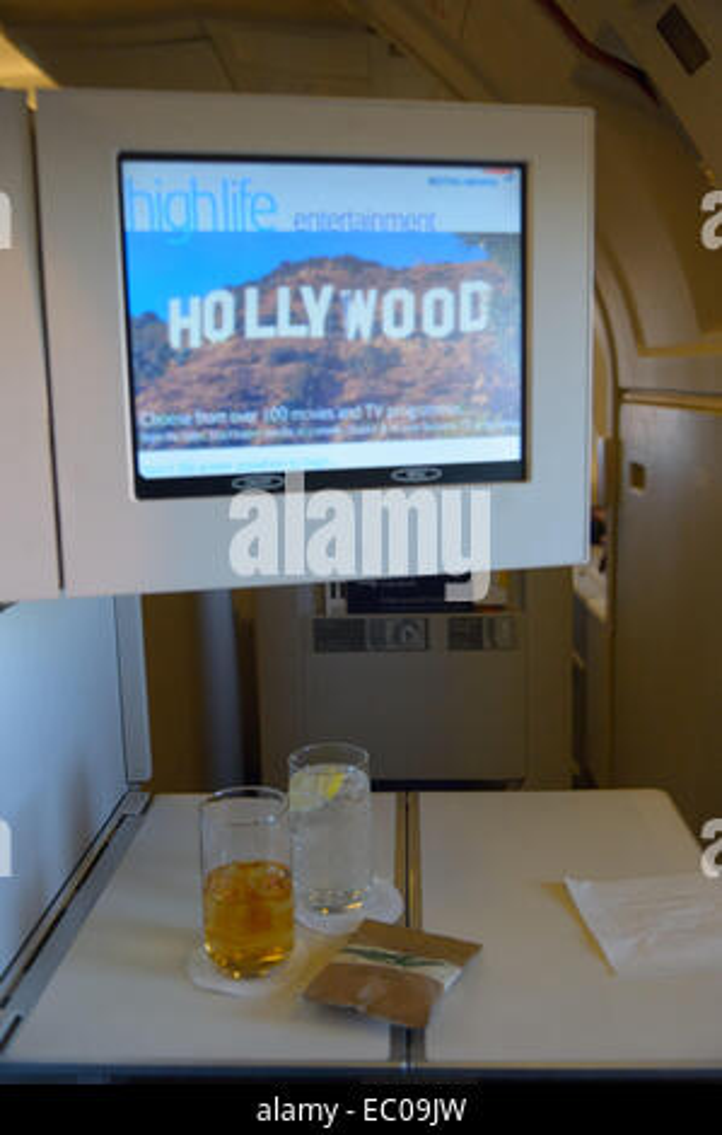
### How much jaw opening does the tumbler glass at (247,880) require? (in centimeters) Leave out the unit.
5.4

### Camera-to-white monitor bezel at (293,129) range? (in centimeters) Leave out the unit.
87.3

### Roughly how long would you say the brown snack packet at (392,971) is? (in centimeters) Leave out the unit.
10.2

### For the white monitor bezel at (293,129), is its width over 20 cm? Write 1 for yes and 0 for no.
1

